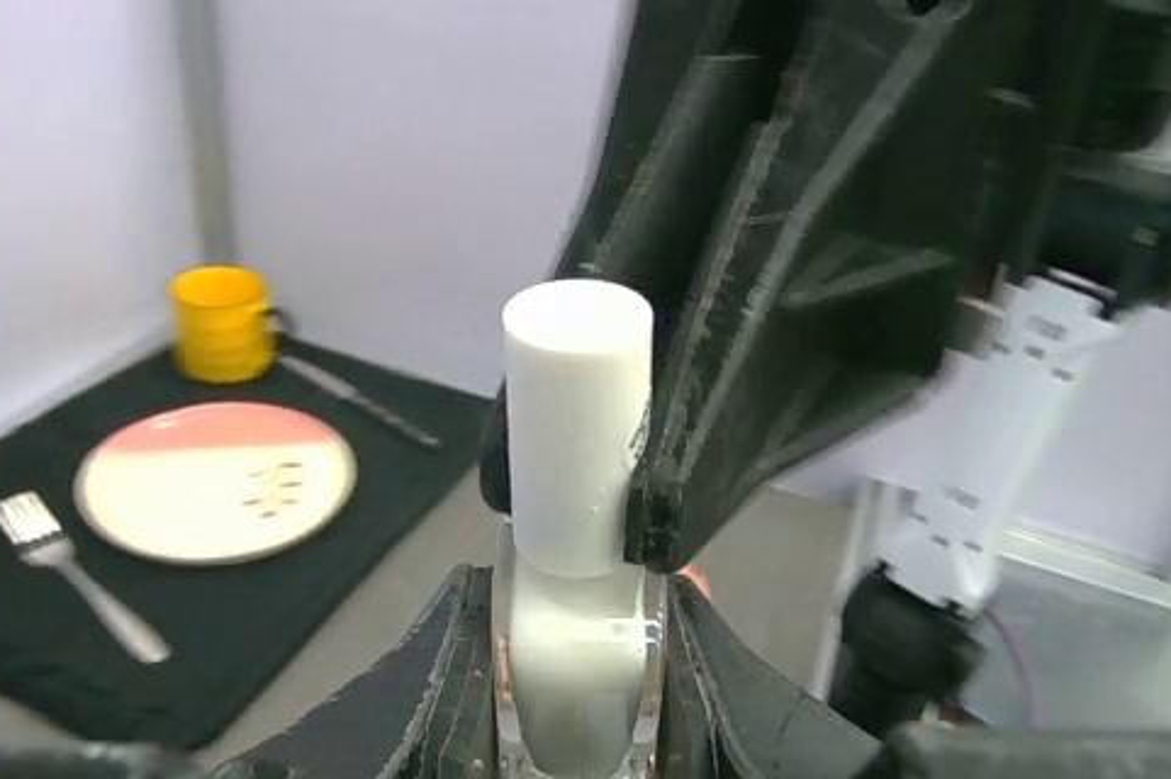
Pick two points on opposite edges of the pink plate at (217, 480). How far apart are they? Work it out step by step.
Real size: about 21.4 cm
Edges: (76, 483), (354, 483)
Size in the image = 354 - 76 = 278 px
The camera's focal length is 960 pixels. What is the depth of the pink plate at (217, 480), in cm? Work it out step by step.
Distance from the camera = focal length * real size / size in the image = 960 * 21.4 / 278 = 73.9 cm
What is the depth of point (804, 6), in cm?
12.9
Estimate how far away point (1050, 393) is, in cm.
50.4
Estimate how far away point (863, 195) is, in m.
0.123
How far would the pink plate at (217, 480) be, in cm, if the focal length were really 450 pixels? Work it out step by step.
Distance from the camera = focal length * real size / size in the image = 450 * 21.4 / 278 = 34.6 cm
